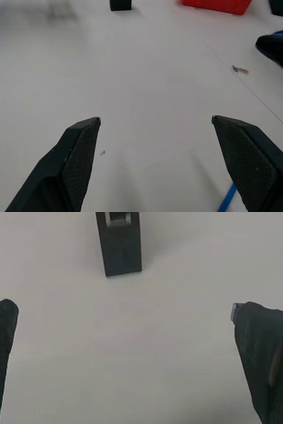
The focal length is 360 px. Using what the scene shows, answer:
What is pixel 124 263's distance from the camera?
186 mm

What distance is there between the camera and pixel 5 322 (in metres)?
0.090

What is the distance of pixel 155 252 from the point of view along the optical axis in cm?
20.5

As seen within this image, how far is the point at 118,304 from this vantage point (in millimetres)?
185

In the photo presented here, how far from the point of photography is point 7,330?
9.4cm

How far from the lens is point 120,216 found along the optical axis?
166mm

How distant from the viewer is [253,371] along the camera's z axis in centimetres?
9.4

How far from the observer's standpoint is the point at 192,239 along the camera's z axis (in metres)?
0.208
